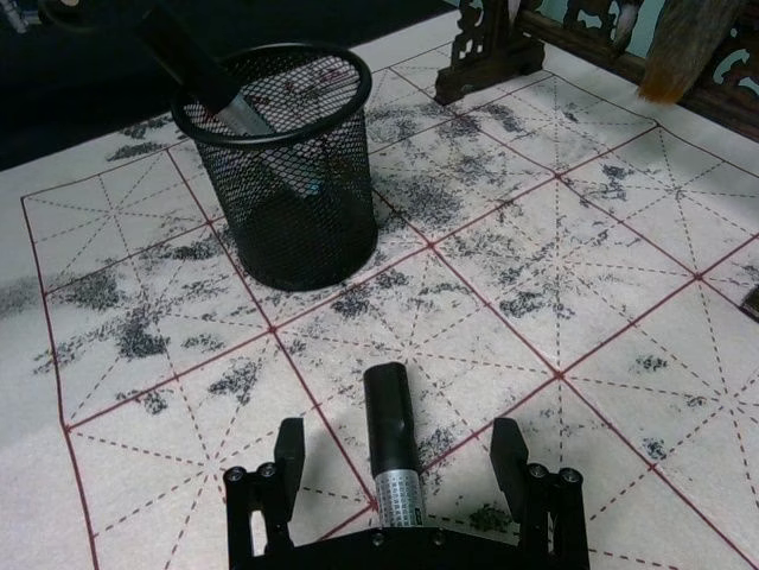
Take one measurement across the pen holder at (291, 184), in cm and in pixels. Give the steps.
Physical size ≈ 12.7 cm
Opposite edges: (250, 50), (354, 271)
Size in the image = √((354 - 250)² + (271 - 50)²) = 244 px
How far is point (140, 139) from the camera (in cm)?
35.2
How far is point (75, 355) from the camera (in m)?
0.234
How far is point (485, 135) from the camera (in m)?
0.334
